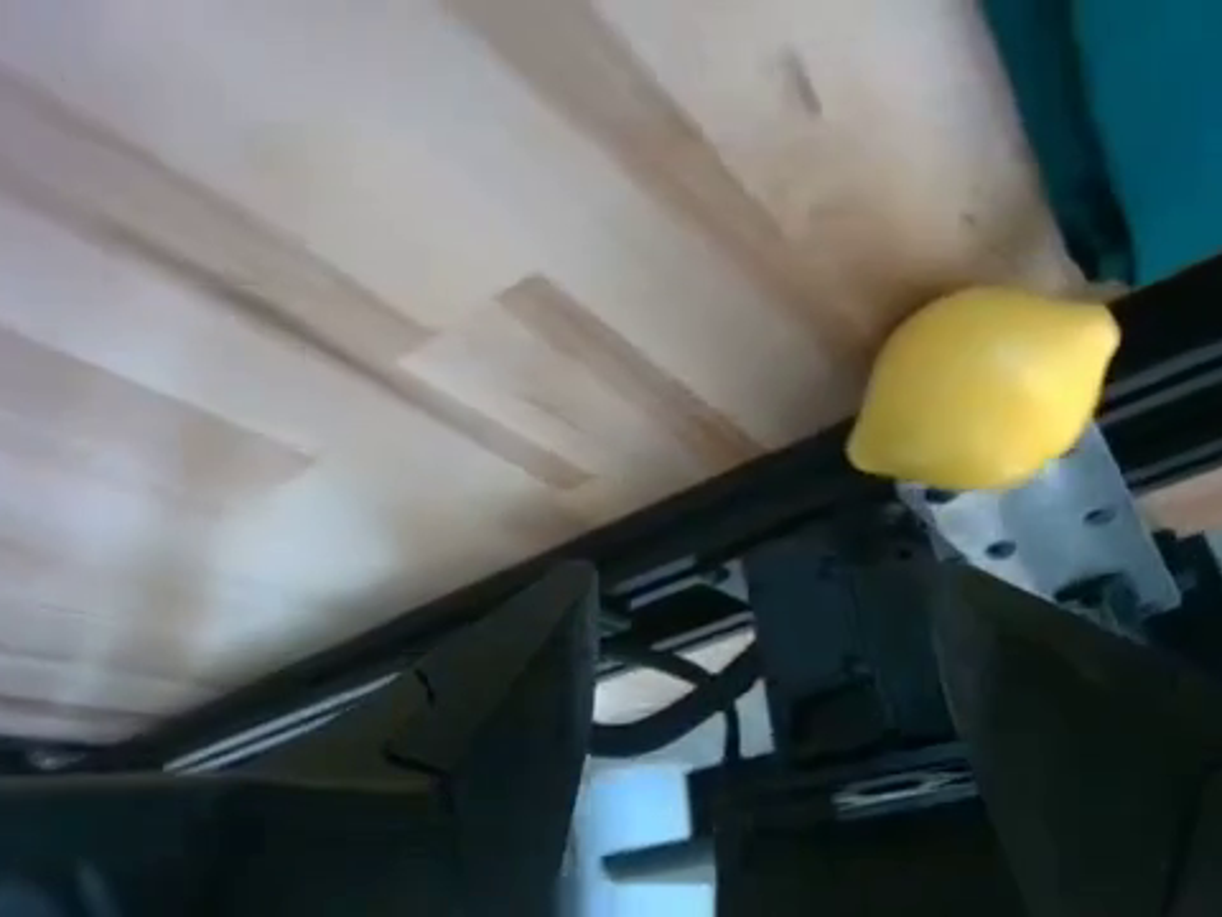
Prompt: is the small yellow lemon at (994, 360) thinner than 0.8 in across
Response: nope

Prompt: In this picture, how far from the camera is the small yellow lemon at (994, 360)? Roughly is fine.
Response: 17 cm from the camera.

